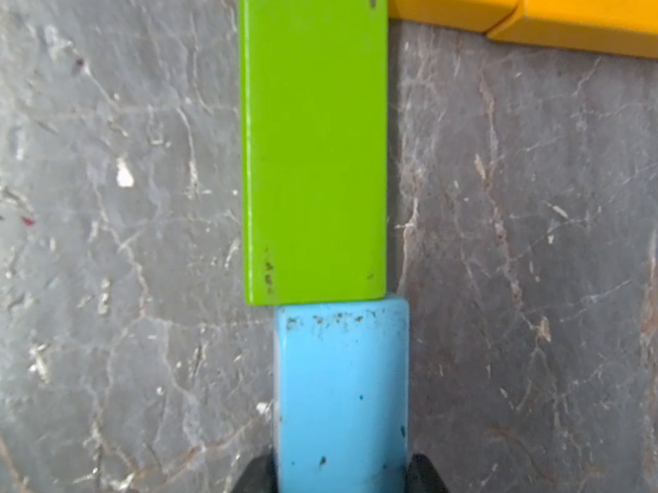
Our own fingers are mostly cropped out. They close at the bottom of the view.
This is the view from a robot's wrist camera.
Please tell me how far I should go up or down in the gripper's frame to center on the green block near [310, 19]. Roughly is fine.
9 centimetres up.
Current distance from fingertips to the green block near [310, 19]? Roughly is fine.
9 centimetres.
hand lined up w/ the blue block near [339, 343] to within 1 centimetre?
Nope
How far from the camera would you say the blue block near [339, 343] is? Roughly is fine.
Around 8 centimetres.
